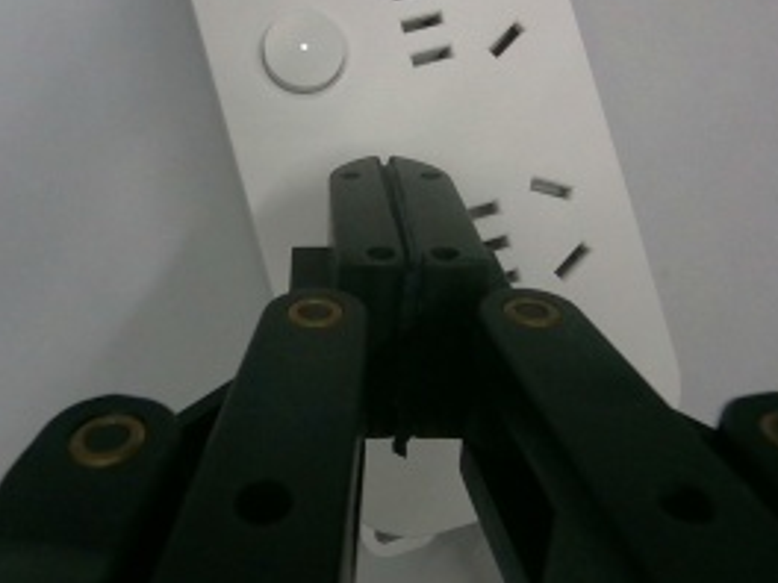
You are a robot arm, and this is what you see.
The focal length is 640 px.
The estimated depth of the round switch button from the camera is 11.3 centimeters.
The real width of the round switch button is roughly 1.5 centimeters.
